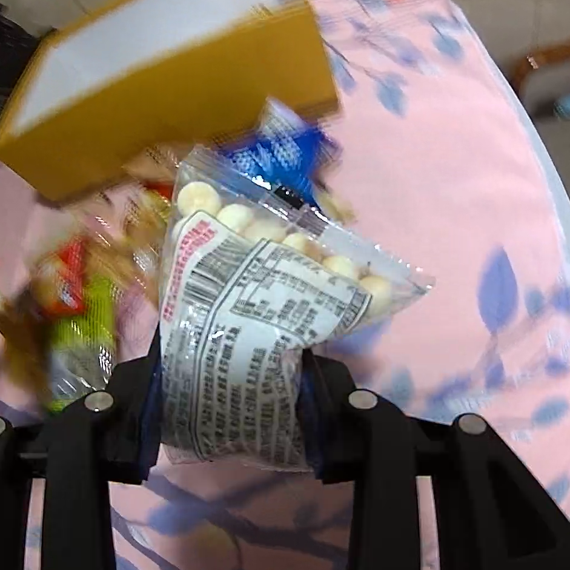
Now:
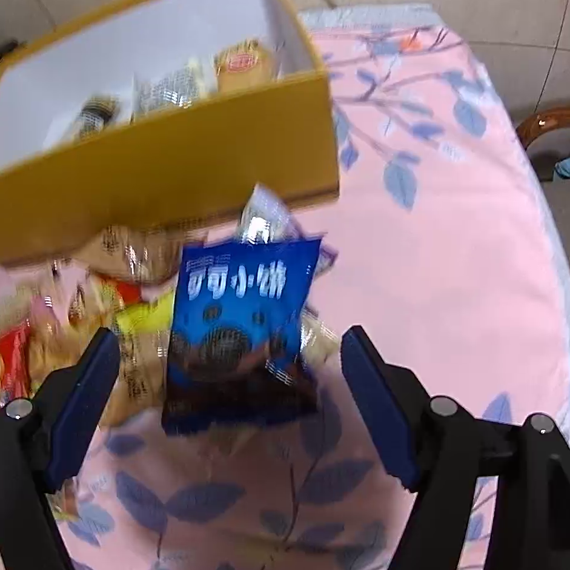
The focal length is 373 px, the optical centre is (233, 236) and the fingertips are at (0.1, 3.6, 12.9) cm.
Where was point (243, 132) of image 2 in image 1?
[254, 54]
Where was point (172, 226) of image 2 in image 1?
[205, 140]
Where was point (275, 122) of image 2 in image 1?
[276, 46]
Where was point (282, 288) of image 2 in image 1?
[300, 163]
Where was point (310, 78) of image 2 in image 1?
[300, 10]
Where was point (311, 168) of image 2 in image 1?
[311, 82]
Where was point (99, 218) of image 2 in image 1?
[142, 143]
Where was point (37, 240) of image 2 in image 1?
[91, 169]
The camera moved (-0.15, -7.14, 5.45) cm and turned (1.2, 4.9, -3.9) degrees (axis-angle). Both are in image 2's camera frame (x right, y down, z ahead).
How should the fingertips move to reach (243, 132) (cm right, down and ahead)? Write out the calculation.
Same point in image 1: (254, 54)
Lens distortion: too large to triangulate
Estimated depth ≈ 20.3 cm
Right of the camera ≈ 0.6 cm
Down from the camera ≈ -5.8 cm
Offset = (right, down, depth) − fingertips = (0.6, -5.8, 20.3) − (0.1, 3.6, 12.9) = (0.5, -9.4, 7.4) cm
If I closed now, would that point be between the fingertips? no
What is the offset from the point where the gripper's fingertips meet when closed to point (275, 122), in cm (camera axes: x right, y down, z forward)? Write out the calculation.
Same point in image 1: (276, 46)
Lens distortion: too large to triangulate
Estimated depth ≈ 19.9 cm
Right of the camera ≈ 2.4 cm
Down from the camera ≈ -6.3 cm
Offset = (right, down, depth) − fingertips = (2.4, -6.3, 19.9) − (0.1, 3.6, 12.9) = (2.3, -9.9, 7.0) cm
If I closed now, would that point be between the fingertips? no
